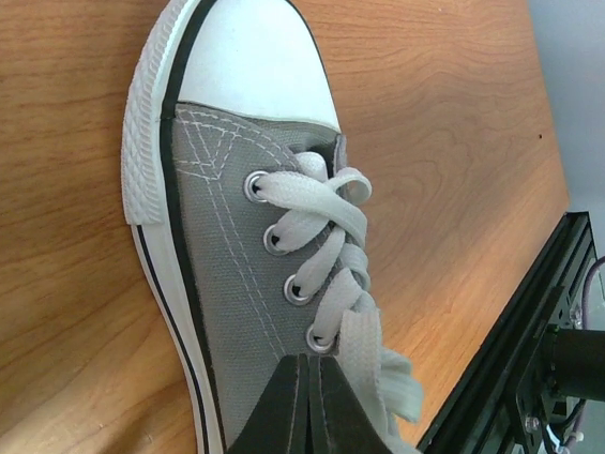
Seen from the camera, the point at x=508, y=0 lies at a depth of 46.7 cm.
Between the point at x=184, y=67 and the point at x=316, y=94, the lens is nearest to the point at x=184, y=67.
The distance from the point at x=316, y=94 to the point at x=184, y=67 is 4.7 cm.
The point at x=335, y=185 sits 12.8 cm from the camera.
Measured point to point, the point at x=244, y=164 and the point at x=508, y=0 are 48.8 cm apart.
The real-world distance between the point at x=110, y=19 and the point at x=420, y=195 is approximately 20.3 cm.
